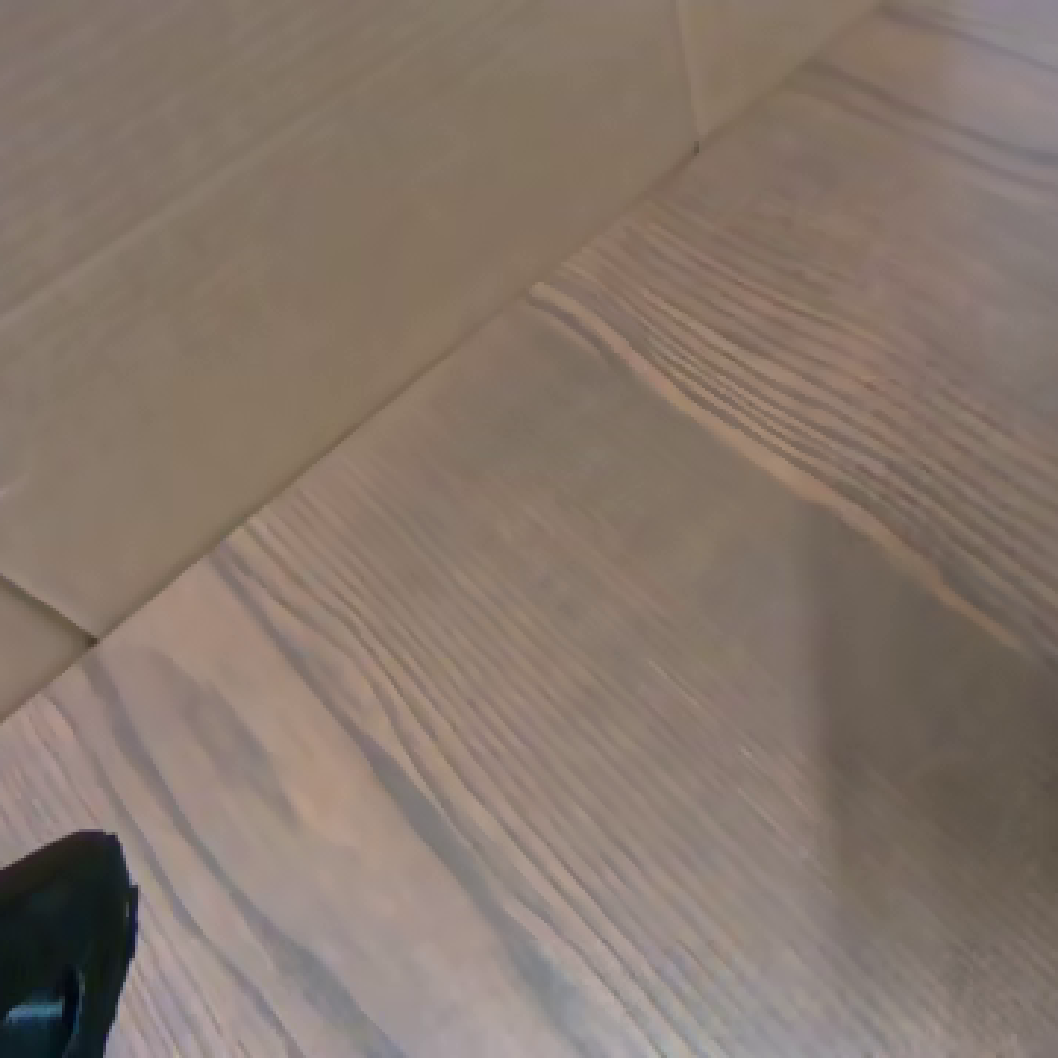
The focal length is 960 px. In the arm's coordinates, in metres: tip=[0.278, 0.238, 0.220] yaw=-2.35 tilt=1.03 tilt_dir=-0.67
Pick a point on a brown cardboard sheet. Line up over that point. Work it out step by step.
Brown cardboard sheet: at (86, 265)
Where the gripper would land: (775, 1049)
Gap right in the image: about -0.216 m
Gap up in the image: about 0.230 m
Image right, in the arm's axes = (cos(yaw), sin(yaw)) = (cos(-2.35), sin(-2.35)) = (-0.703, -0.711)
Image up, in the arm's axes = (-sin(yaw), cos(yaw)) = (0.711, -0.703)
Move = gap right * image right + gap up * image up = -0.216 * (-0.703, -0.711) + 0.230 * (0.711, -0.703) = (0.315, -0.008) m
Target = tip + move = (0.278, 0.238) + (0.315, -0.008) = (0.593, 0.230) m
Length of the move = sqrt(0.315^2 + (-0.008)^2) = 0.315 m
Lined up to begin with (within 0.02 m)? 0.315 >= 0.02, so no
